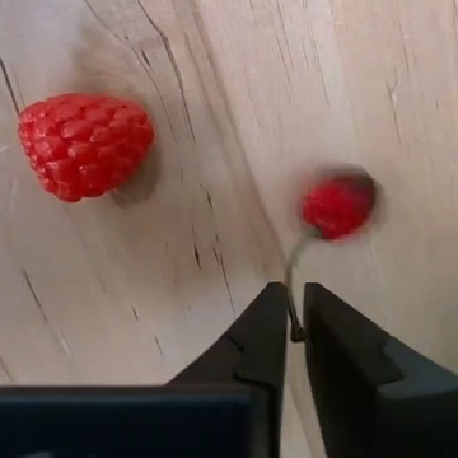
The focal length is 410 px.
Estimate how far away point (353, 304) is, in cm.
14.1
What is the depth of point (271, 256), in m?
0.126
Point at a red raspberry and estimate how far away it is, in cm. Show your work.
Location: (84, 132)
Opposite edges: (30, 163), (149, 119)
Apparent size = √((149 − 30)² + (163 − 119)²) = 127 px
True size ≈ 2.7 cm
Depth = focal length × true size / apparent size = 410 × 2.7 / 127 = 8.7 cm
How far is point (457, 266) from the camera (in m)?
0.155
